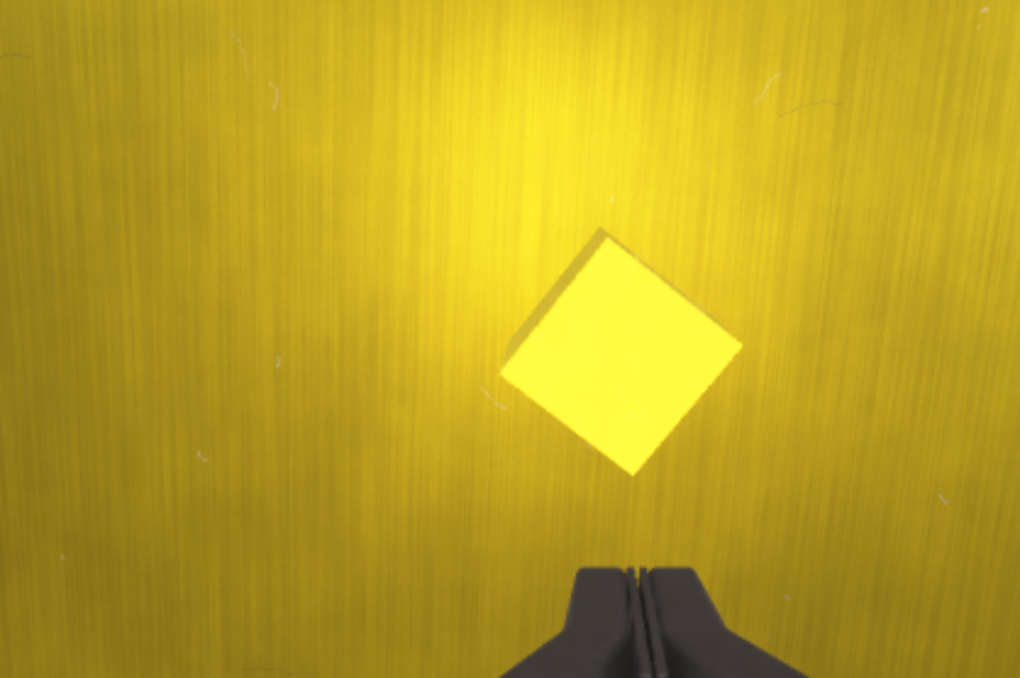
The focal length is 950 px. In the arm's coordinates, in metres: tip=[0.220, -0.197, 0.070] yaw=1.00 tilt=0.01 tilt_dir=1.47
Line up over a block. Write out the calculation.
Block: at (616, 352)
Spot straight below the gripper: (599, 413)
Gap right in the picture ~ 0.001 m
Gap up in the picture ~ 0.026 m
Picture right, in the arm's axes = (cos(yaw), sin(yaw)) = (cos(1.00), sin(1.00)) = (0.540, 0.841)
Picture up, in the arm's axes = (-sin(yaw), cos(yaw)) = (-0.841, 0.540)
Move = gap right * picture right + gap up * picture up = 0.001 * (0.540, 0.841) + 0.026 * (-0.841, 0.540) = (-0.021, 0.015) m
New position = tip + move = (0.220, -0.197) + (-0.021, 0.015) = (0.199, -0.182) m
Length of the move = sqrt((-0.021)**2 + 0.015**2) = 0.026 m
Lined up before the move (within 0.02 m)? 0.026 >= 0.02, so no
